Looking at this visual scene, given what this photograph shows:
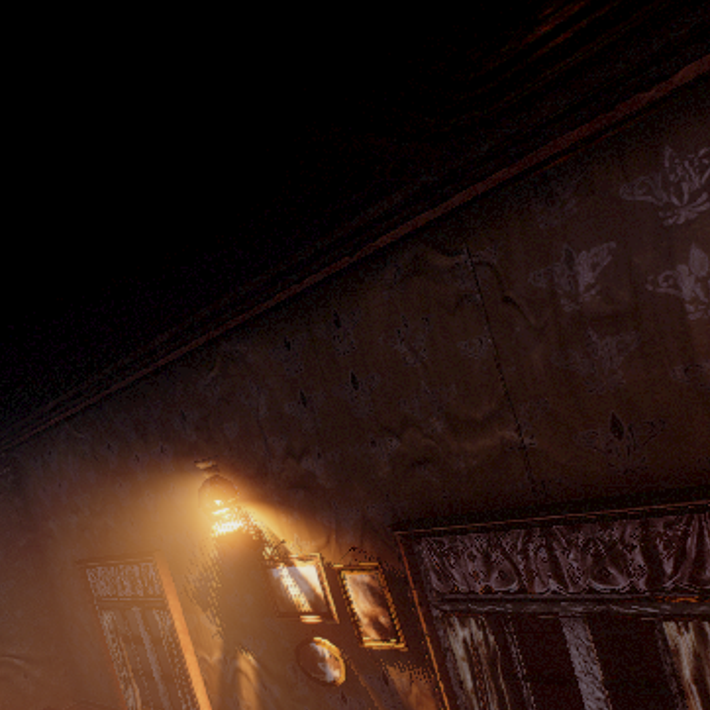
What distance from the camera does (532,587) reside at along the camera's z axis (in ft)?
8.85

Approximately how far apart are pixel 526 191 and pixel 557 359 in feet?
2.21

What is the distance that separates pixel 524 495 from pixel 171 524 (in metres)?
2.94

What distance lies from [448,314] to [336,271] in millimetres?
619

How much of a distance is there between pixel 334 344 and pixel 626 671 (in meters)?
4.06

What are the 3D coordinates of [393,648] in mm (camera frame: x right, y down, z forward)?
(208, 1632, 3308)

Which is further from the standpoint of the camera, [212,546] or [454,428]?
[212,546]

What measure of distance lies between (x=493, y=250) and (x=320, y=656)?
2.59 metres

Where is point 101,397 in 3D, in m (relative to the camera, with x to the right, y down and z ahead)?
(-2.04, 0.35, 4.86)

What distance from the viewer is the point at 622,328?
2.46 meters

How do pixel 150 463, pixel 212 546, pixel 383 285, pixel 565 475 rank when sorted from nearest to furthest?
pixel 565 475
pixel 383 285
pixel 212 546
pixel 150 463

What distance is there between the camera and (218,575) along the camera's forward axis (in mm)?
4316

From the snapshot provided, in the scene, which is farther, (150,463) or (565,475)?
(150,463)

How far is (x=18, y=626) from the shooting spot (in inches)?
239

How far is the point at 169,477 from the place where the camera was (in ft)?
14.9

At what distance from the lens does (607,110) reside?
92.8 inches

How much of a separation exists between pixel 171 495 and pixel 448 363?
264 cm

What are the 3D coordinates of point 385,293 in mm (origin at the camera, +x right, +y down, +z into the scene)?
(132, -276, 3127)

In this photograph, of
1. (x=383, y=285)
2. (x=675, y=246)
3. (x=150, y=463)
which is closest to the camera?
(x=675, y=246)

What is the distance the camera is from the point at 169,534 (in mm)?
4664

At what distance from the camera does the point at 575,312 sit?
101 inches

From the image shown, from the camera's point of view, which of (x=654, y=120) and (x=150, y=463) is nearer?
(x=654, y=120)

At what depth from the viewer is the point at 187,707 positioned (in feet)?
15.6
